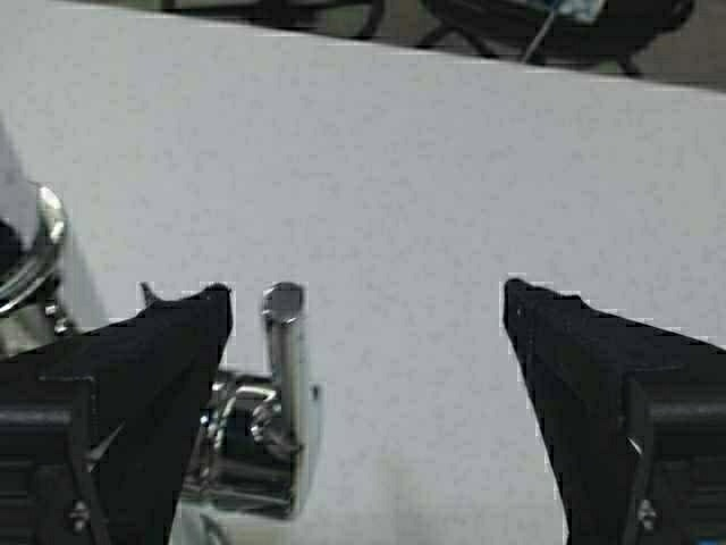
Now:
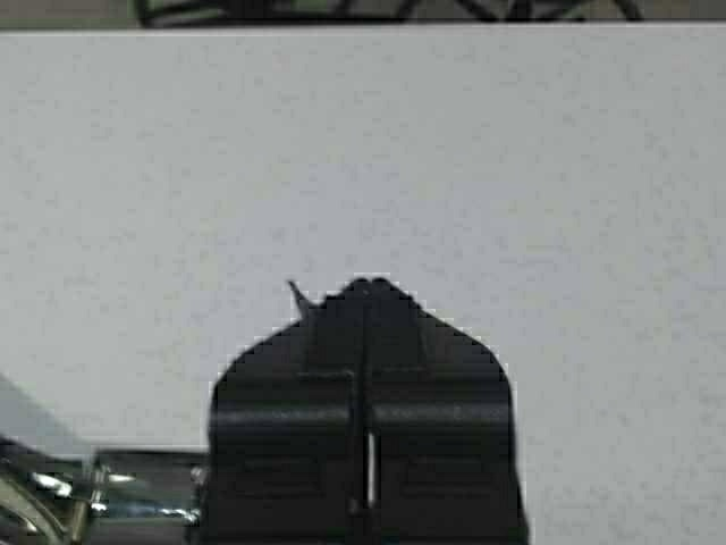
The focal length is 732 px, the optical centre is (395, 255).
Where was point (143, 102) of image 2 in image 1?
[116, 86]
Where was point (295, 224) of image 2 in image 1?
[252, 216]
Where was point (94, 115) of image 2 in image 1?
[66, 92]
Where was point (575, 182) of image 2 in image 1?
[521, 205]
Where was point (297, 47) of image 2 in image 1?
[273, 52]
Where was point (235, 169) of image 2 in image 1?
[199, 159]
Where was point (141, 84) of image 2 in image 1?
[116, 69]
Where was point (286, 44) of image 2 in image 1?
[262, 49]
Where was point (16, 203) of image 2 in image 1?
out of view
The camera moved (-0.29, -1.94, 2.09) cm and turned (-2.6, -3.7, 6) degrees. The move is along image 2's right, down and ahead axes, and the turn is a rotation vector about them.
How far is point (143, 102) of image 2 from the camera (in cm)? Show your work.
Match in image 1: (116, 86)
Lens distortion: small
Without the rotation = (116, 86) rotated by (2.6, 3.7, -6) degrees = (149, 82)
Disparity in y = 82 - 102 = -20 px
Pixels from centre = 82 - 255 = -173 px
Depth = (focal length * move down - pixels from centre * move ahead) / disparity = (732 * (-1.94) - (-173) * 2.09) / (-20) = (-1420.08 - (-361.57)) / (-20) = -1058.51 / (-20) = 52.9 cm
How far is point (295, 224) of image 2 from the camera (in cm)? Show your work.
Match in image 1: (252, 216)
Lens distortion: small
Without the rotation = (252, 216) rotated by (2.6, 3.7, -6) degrees = (295, 196)
Disparity in y = 196 - 224 = -28 px
Pixels from centre = 196 - 255 = -59 px
Depth = (focal length * move down - pixels from centre * move ahead) / disparity = (732 * (-1.94) - (-59) * 2.09) / (-28) = (-1420.08 - (-123.31)) / (-28) = -1296.77 / (-28) = 46.3 cm
